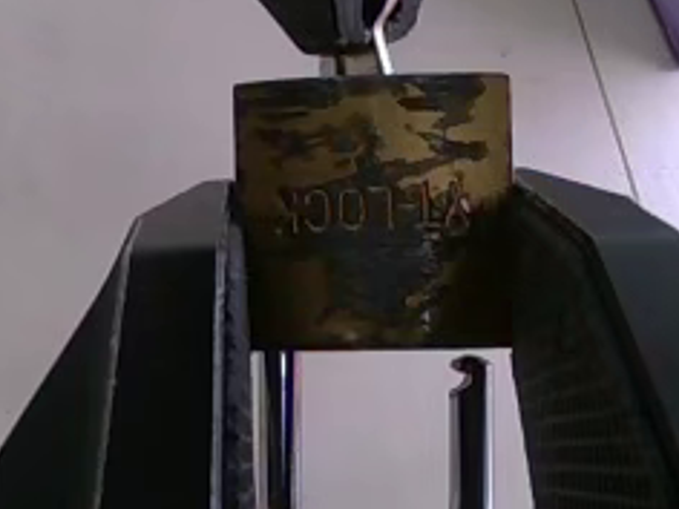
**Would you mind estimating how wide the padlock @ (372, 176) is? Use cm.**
2.1

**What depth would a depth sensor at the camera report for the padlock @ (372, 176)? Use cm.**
9.3

